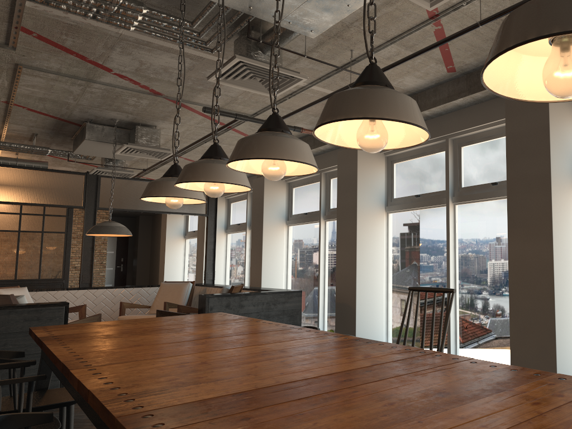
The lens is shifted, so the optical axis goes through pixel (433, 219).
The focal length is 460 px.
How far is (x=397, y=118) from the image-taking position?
1294mm

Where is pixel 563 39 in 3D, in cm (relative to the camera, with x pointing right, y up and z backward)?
(27, 37, -96)

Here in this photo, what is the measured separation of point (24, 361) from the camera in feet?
7.25

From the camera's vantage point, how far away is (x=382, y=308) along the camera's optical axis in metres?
6.07

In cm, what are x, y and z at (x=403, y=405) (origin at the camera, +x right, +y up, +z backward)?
(-8, -49, -122)

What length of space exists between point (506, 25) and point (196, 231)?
12462mm

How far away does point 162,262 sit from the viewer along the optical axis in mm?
11919

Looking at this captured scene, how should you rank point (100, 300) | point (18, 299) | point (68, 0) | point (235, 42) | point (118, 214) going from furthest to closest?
point (118, 214)
point (100, 300)
point (18, 299)
point (235, 42)
point (68, 0)

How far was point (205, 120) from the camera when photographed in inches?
246

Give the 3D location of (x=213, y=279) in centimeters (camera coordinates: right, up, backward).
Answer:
(-435, -118, -919)

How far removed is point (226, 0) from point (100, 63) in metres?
2.38

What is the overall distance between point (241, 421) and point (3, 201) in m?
8.58

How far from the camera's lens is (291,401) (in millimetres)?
1272

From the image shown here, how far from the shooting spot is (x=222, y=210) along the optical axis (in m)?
10.2

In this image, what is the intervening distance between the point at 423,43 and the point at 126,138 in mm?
4945

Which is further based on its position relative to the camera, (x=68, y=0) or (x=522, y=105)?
(x=522, y=105)

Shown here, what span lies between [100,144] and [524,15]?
751 cm

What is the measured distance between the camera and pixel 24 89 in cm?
510

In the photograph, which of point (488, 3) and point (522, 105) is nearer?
point (488, 3)

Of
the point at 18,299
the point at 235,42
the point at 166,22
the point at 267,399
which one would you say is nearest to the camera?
the point at 267,399

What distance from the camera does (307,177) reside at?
25.8 feet

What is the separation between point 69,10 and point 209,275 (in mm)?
6780
